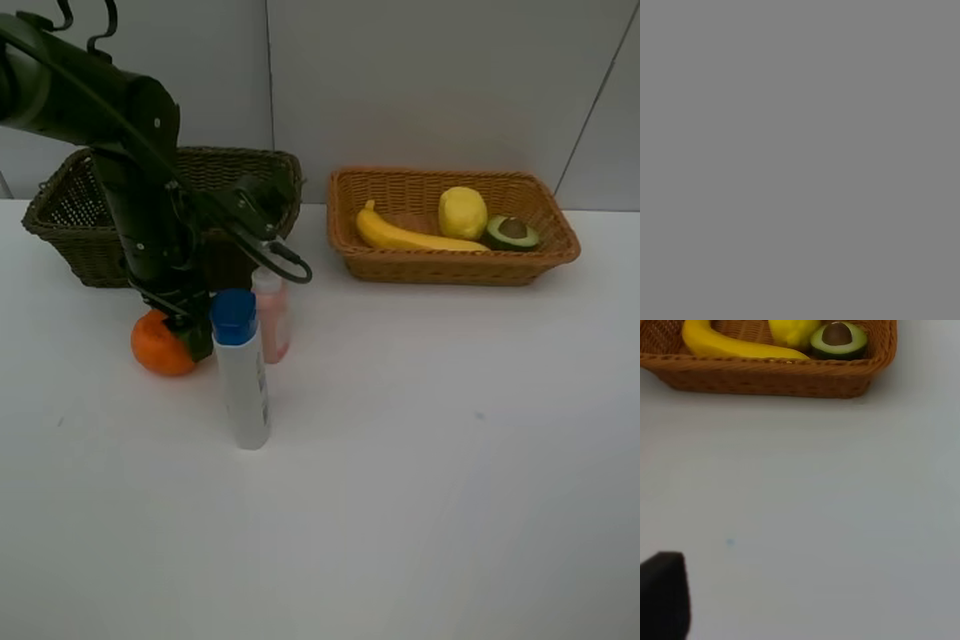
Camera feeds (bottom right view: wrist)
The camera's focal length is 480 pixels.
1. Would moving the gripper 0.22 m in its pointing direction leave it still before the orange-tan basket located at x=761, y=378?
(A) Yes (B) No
A
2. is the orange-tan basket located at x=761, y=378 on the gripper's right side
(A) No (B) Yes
A
